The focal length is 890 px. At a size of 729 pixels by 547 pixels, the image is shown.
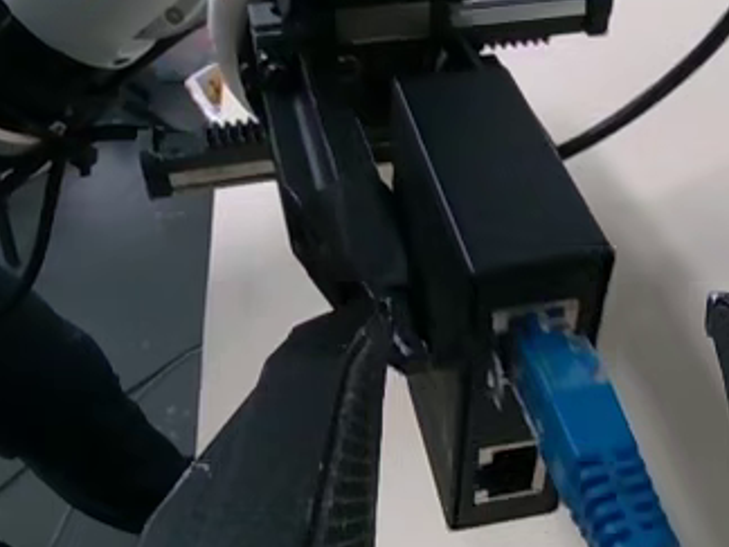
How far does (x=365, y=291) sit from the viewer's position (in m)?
0.13

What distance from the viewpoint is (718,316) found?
0.341 feet

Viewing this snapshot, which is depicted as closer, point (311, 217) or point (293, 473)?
point (293, 473)

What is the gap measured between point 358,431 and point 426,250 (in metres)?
0.05

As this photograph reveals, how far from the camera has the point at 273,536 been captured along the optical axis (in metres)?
0.06

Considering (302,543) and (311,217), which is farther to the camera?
(311,217)

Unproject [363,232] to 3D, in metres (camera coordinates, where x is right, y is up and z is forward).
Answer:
(0.000, 0.006, 0.131)

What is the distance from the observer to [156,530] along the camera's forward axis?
2.65 inches

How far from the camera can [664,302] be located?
0.870ft

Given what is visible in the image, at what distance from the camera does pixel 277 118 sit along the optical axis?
0.499 feet

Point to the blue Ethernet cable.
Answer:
[592, 458]

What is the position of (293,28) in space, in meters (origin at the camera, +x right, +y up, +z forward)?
(-0.012, 0.043, 0.155)

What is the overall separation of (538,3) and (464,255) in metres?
0.08

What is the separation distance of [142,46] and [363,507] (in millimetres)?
210

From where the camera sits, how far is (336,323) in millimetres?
93

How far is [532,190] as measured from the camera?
11.9 cm
